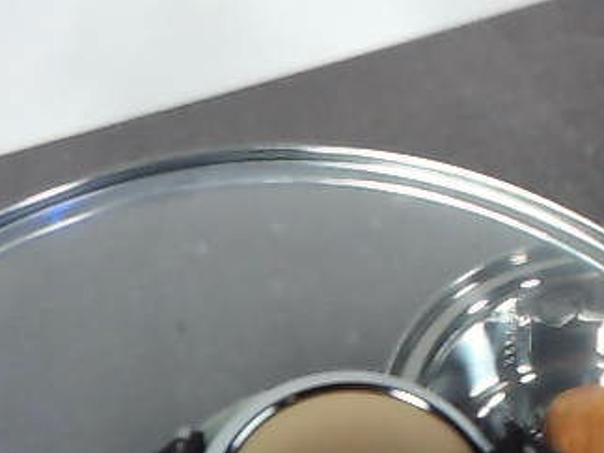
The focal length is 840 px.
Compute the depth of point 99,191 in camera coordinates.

about 8.1 in

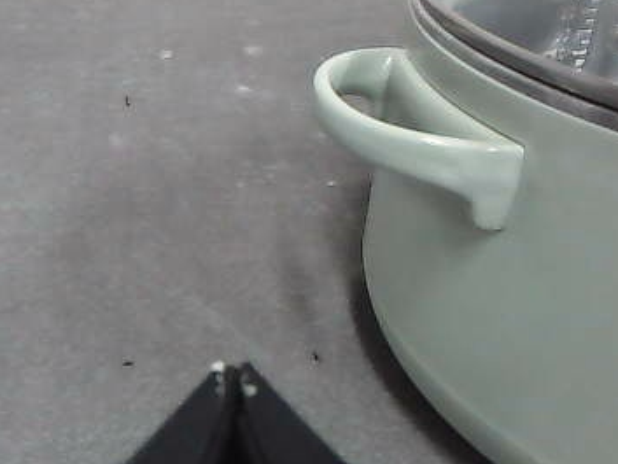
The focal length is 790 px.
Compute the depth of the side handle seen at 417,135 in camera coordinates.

about 7.9 in

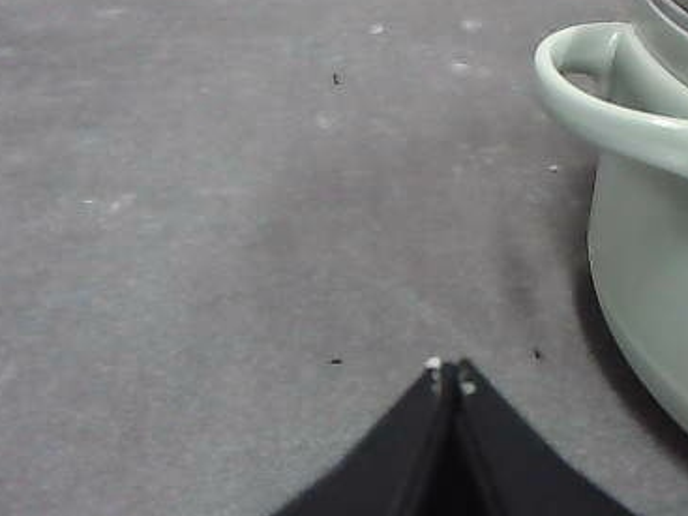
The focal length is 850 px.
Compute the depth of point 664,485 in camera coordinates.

about 10.0 in

